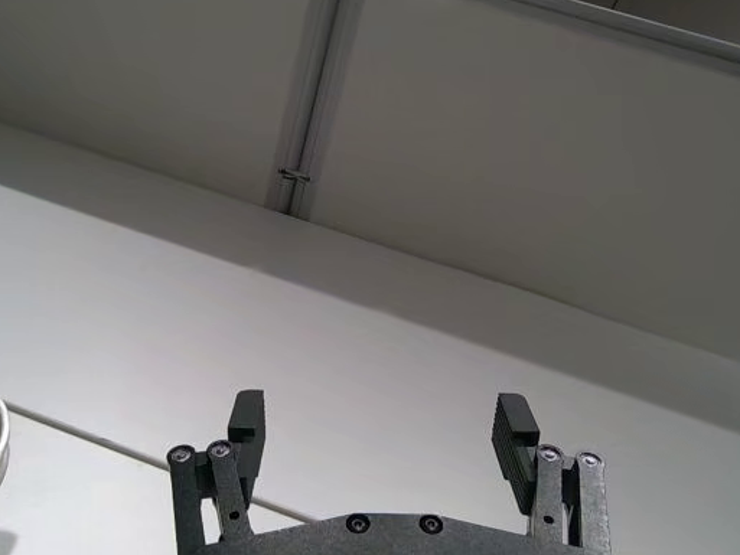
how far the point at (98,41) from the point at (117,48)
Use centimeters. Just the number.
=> 2.9
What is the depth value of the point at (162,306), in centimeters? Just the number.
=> 53.9
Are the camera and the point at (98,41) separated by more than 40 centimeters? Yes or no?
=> Yes
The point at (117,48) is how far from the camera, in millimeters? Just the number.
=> 777
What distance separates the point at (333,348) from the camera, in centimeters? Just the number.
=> 56.0
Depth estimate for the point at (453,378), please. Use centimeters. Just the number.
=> 57.4
